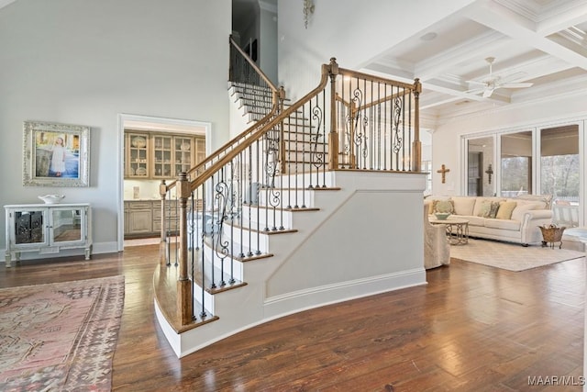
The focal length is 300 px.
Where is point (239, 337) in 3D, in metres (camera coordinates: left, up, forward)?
(0.40, -1.06, 2.23)

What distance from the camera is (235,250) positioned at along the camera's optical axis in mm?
2842

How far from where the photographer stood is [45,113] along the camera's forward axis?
15.9 feet

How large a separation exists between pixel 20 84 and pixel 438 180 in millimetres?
10015

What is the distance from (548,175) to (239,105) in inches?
286

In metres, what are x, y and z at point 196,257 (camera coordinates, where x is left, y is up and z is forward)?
(1.19, -0.76, 3.65)

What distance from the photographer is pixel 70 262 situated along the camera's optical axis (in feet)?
14.9

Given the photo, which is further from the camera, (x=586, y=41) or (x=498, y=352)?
(x=586, y=41)

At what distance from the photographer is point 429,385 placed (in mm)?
1684

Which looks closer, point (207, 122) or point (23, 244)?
point (23, 244)

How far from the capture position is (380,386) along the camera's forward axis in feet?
5.50

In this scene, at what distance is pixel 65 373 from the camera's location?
178 centimetres

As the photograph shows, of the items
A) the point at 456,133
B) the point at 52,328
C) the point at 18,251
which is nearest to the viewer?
the point at 52,328

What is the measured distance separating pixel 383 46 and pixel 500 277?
3.58 meters

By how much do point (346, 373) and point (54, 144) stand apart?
559cm

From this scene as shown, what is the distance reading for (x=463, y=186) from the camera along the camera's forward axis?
333 inches

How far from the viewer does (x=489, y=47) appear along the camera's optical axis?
15.3 feet

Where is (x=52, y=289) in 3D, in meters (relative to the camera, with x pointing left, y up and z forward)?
(2.65, -1.03, 3.26)

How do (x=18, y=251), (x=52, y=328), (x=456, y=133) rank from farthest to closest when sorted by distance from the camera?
(x=456, y=133)
(x=18, y=251)
(x=52, y=328)

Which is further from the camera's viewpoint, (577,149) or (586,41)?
(577,149)

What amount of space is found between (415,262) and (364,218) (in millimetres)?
948

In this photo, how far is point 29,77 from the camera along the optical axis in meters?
4.73

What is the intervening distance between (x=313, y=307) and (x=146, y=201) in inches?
235
